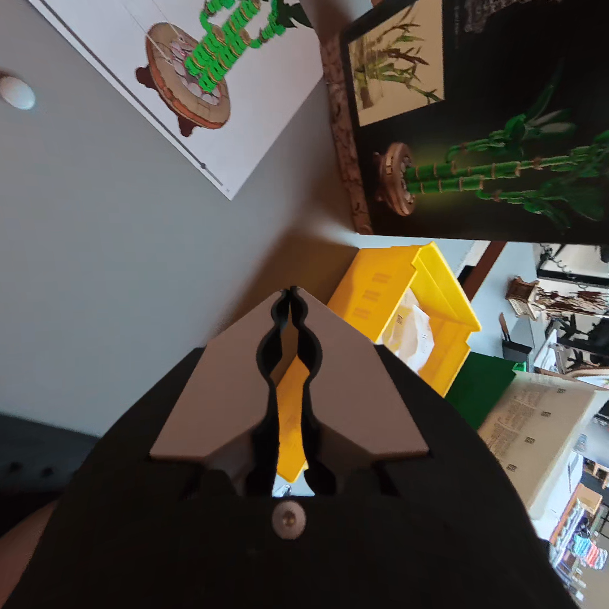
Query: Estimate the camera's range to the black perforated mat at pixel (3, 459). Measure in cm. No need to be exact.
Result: 20 centimetres.
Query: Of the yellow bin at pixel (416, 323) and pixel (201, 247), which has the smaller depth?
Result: Pixel (201, 247).
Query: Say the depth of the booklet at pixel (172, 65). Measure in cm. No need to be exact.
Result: 22 centimetres.
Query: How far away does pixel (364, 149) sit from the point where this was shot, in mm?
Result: 307 millimetres.
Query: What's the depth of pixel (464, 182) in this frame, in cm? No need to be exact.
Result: 25 centimetres.
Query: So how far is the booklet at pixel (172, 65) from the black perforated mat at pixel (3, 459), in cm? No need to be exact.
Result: 32 centimetres.
